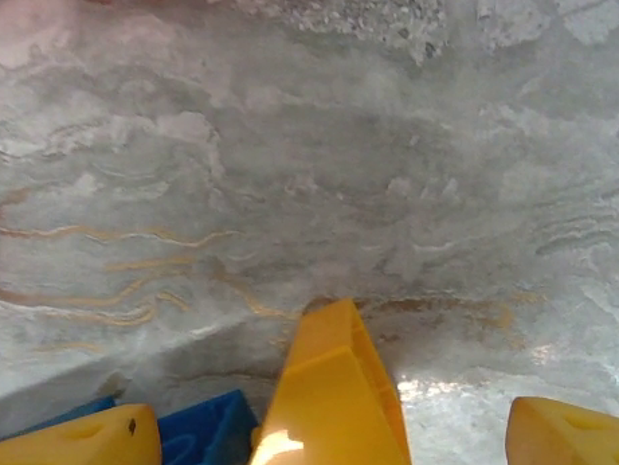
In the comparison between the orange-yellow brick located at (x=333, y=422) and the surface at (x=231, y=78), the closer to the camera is the orange-yellow brick located at (x=333, y=422).
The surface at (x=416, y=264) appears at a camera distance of 122 millimeters.
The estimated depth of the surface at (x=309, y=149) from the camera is 120 millimeters.
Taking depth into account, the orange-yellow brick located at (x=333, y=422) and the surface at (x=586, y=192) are 76 millimeters apart.
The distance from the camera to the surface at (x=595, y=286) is 119 millimeters.
